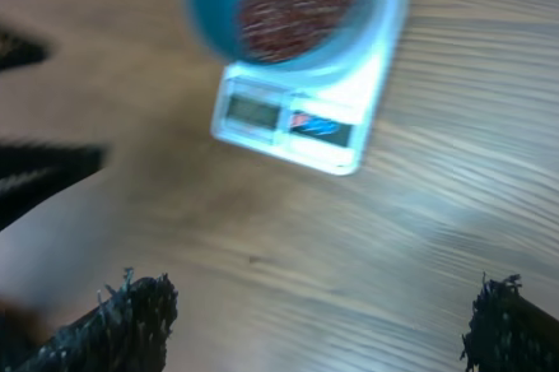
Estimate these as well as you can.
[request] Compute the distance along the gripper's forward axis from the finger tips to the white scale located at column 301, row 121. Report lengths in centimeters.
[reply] It's 29.3 cm.
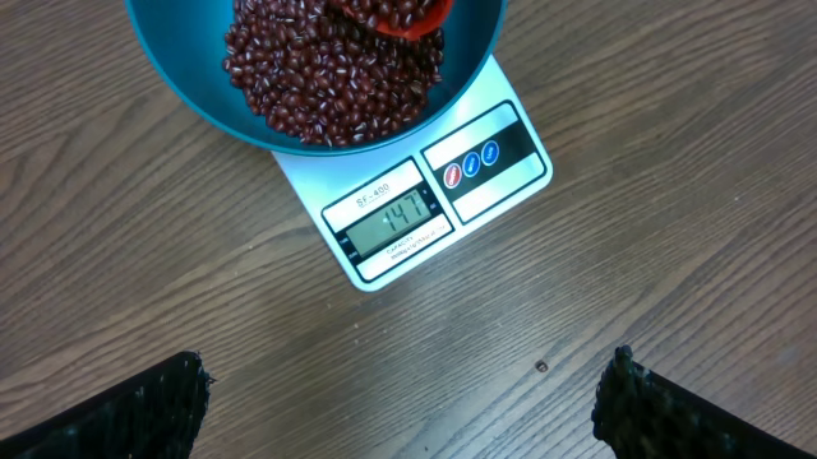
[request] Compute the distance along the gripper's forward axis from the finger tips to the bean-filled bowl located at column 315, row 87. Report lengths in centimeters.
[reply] It's 15.8 cm.
